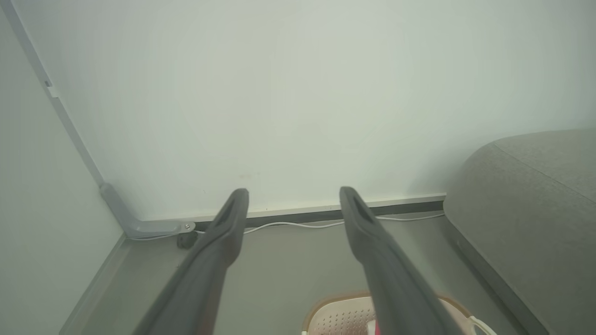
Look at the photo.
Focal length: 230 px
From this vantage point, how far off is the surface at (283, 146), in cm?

63.3cm

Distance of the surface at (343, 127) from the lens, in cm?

61.9cm

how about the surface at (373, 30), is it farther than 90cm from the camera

no

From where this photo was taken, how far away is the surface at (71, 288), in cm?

48.5cm

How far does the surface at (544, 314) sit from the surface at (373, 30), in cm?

64.2cm

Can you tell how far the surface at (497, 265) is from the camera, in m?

0.476m

